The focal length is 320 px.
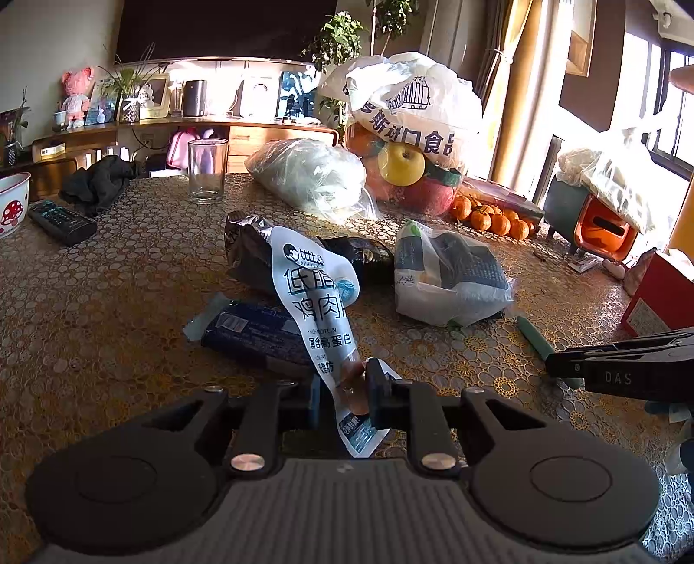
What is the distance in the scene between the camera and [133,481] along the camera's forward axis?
0.149ft

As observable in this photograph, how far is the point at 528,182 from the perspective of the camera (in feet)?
4.647

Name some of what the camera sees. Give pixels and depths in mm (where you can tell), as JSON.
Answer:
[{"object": "black-silver pouch", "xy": [247, 252], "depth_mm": 194}, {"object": "bowl", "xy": [13, 204]}, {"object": "remote", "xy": [61, 219]}, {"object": "glass", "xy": [207, 169]}, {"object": "dark blue snack bar", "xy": [256, 334], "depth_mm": 183}, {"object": "white chicken-sausage packet", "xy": [317, 304], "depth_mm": 144}]

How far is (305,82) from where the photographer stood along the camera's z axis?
154.2cm

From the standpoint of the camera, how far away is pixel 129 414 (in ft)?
0.431

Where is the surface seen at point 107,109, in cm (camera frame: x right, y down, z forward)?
(-130.8, -98.9, 123.2)

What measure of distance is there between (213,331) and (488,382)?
0.181 m

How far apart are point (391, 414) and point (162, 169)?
1730 millimetres

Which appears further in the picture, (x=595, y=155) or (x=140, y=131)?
(x=140, y=131)

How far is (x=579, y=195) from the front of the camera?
45.2cm

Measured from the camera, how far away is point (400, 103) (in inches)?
14.08

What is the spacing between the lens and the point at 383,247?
0.915 ft

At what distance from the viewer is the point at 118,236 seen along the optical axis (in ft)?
0.915

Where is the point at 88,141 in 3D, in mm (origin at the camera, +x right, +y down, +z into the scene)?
(-1336, -773, 1173)

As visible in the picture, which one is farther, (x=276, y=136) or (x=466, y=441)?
(x=276, y=136)

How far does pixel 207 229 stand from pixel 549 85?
171.7cm

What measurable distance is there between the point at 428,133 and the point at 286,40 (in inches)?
57.62

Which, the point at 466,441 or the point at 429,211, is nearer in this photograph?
the point at 466,441
